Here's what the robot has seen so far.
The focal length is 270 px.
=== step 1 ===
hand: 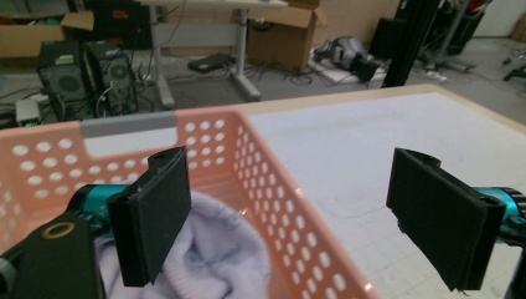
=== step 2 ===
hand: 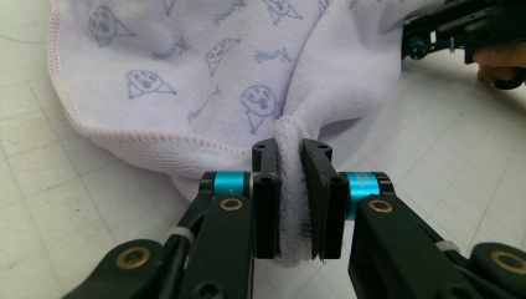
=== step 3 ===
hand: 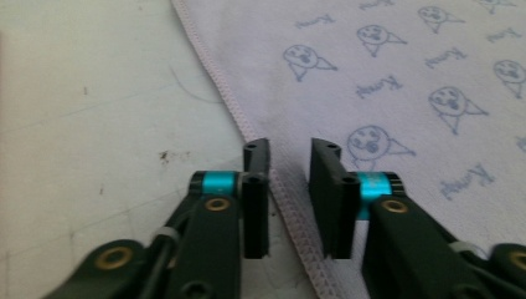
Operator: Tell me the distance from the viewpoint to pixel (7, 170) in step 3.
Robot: 0.11 m.
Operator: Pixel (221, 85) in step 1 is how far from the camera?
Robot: 2.05 m.
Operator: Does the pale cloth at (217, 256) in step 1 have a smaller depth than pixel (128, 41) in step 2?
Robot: No.
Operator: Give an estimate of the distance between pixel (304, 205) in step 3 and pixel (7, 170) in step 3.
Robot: 0.12 m.
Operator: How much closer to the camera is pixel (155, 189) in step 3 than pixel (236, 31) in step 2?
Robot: 0.06 m.
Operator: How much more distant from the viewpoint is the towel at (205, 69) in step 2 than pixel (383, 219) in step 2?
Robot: 0.10 m.
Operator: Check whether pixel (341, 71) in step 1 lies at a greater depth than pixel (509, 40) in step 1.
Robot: No.
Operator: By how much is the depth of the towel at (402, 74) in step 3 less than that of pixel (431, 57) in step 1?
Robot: 2.97 m.
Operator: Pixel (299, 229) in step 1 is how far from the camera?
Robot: 0.20 m.
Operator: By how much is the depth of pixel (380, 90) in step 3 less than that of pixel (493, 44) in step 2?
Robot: 0.09 m.
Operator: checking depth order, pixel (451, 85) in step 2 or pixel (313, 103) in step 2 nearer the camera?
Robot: Pixel (313, 103) in step 2.
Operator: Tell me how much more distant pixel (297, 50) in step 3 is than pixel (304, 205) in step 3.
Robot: 0.06 m.
